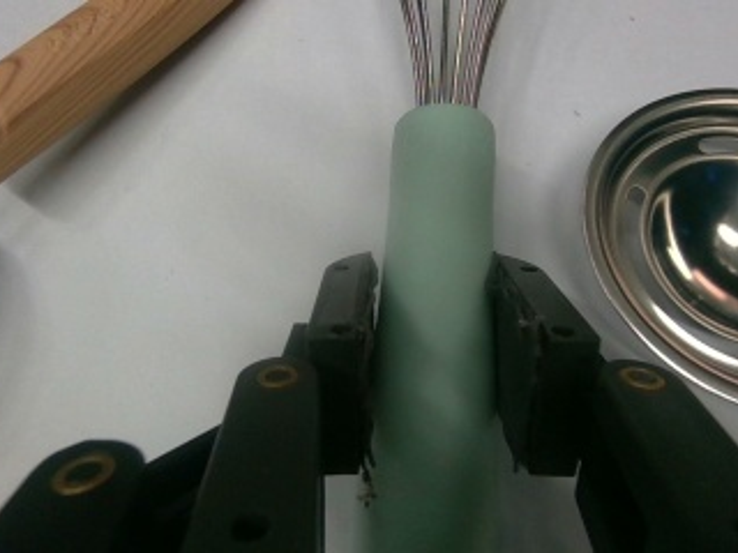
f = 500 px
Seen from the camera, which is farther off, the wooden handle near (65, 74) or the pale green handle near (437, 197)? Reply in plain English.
Of the pair the wooden handle near (65, 74) and the pale green handle near (437, 197), the one farther out is the wooden handle.
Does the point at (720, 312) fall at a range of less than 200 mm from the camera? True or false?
True
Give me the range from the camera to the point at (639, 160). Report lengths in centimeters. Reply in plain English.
In camera coordinates, the point at (639, 160) has a depth of 12.0 cm.
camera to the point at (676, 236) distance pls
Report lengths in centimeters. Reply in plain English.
The depth of the point at (676, 236) is 11.4 cm.
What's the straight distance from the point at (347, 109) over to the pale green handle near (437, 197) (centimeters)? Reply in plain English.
The direct distance between the point at (347, 109) and the pale green handle near (437, 197) works out to 5.7 cm.
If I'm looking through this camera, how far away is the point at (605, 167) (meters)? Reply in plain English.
From the lens, the point at (605, 167) is about 0.120 m away.
